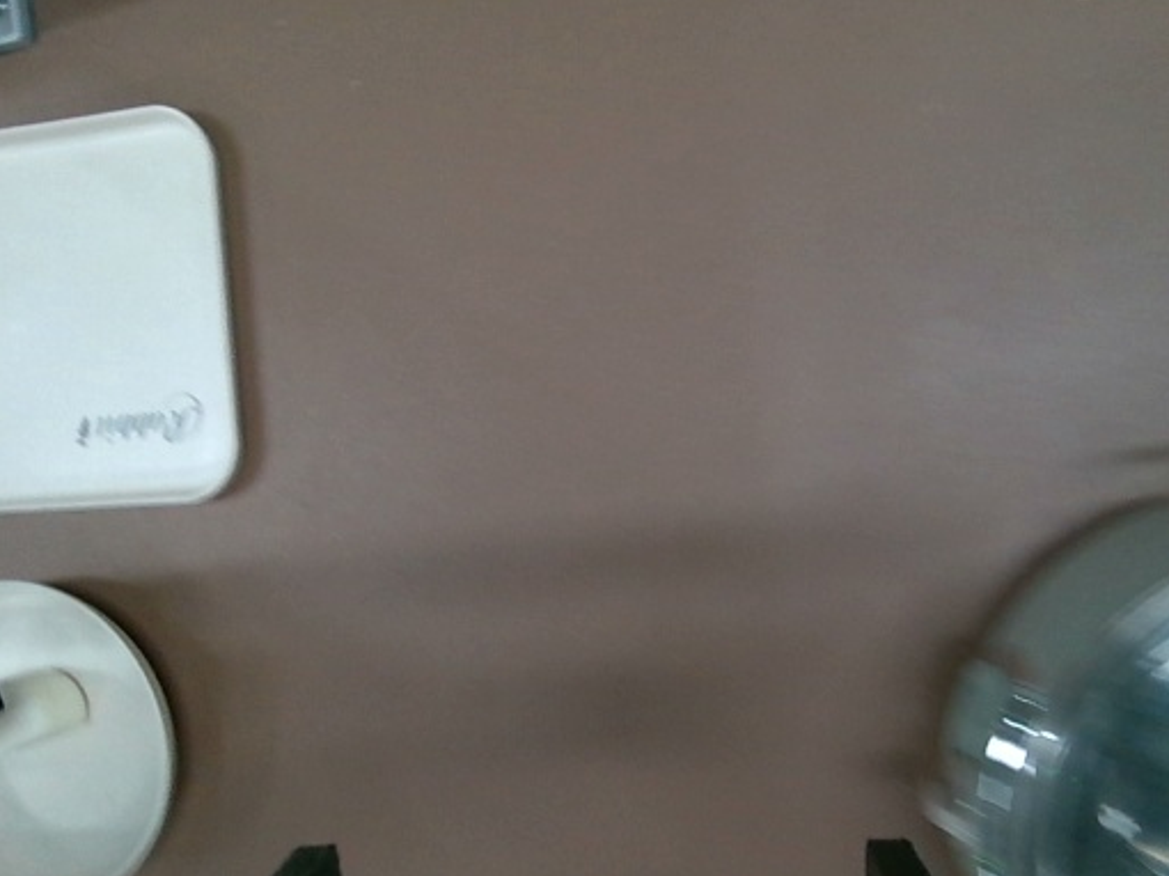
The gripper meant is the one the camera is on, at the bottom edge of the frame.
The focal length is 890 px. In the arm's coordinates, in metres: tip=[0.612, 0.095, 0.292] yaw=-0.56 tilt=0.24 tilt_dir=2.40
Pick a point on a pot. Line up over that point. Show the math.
Pot: at (1165, 803)
Where the gripper would land: (772, 608)
Offset right in the image ≈ 0.171 m
Offset up in the image ≈ -0.072 m
Image right, in the arm's axes = (cos(yaw), sin(yaw)) = (cos(-0.56), sin(-0.56)) = (0.847, -0.531)
Image up, in the arm's axes = (-sin(yaw), cos(yaw)) = (0.531, 0.847)
Move = offset right × image right + offset up × image up = 0.171 × (0.847, -0.531) + (-0.072) × (0.531, 0.847) = (0.107, -0.152) m
Target = tip + move = (0.612, 0.095) + (0.107, -0.152) = (0.719, -0.057) m
Distance to move = √(0.107² + (-0.152)²) = 0.186 m
Lined up to begin with (within 0.02 m)? 0.186 ≥ 0.02, so no
